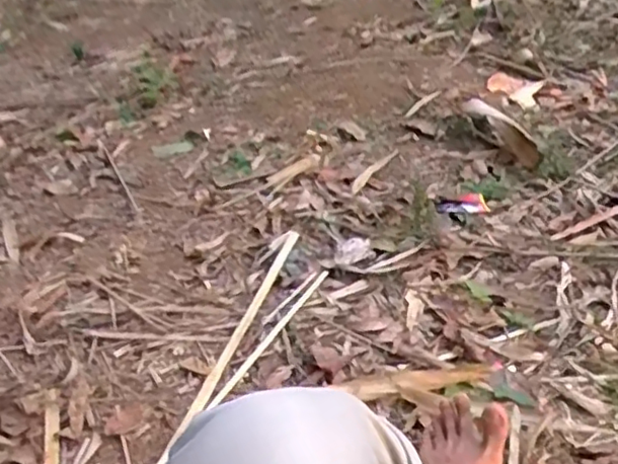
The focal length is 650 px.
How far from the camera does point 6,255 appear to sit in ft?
4.140

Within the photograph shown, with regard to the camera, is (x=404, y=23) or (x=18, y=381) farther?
(x=404, y=23)

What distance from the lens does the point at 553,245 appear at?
3.874 feet

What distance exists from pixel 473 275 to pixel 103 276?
0.646m

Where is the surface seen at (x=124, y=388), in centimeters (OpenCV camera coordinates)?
(-25.7, 21.7, 90.2)

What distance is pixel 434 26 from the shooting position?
216.6 centimetres

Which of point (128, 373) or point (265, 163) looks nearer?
point (128, 373)

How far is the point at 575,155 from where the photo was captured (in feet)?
4.639

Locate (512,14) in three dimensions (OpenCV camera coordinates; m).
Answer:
(0.662, -0.708, 2.115)

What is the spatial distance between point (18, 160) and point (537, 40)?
1.515 meters

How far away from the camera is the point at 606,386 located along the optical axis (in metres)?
0.894

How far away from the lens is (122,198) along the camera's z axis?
1424mm

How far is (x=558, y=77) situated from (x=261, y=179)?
2.938 ft

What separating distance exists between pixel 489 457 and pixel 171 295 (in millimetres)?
585

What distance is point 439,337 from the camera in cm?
97.6

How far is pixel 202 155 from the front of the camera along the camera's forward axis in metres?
1.567

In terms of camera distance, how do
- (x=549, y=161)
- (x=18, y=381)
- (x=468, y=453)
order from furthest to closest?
(x=549, y=161)
(x=18, y=381)
(x=468, y=453)

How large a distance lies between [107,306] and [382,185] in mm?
619

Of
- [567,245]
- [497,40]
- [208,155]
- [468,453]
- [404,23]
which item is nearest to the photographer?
[468,453]

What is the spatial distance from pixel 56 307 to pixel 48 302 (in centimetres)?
2.8

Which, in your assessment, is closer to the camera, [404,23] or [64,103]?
[64,103]

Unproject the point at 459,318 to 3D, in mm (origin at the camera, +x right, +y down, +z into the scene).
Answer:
(237, 136, 1022)

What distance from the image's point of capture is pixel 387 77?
1759mm
